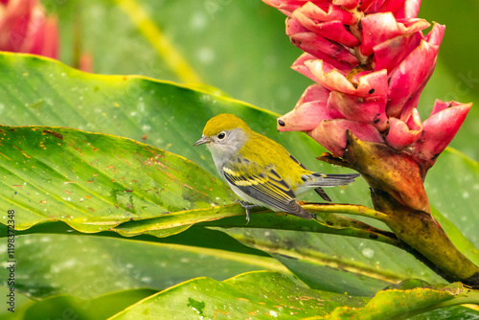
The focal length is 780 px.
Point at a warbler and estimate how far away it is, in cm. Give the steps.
Position in the image: (262, 167)
Opposite edges: (204, 134), (329, 199)
Size in the image = √((329 - 204)² + (199 - 134)²) = 141 px
Physical size ≈ 8.6 cm
Distance = focal length × physical size / size in the image = 780 × 8.6 / 141 = 47.6 cm
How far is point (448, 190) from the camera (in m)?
0.465
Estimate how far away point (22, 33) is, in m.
0.464
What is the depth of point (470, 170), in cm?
45.8
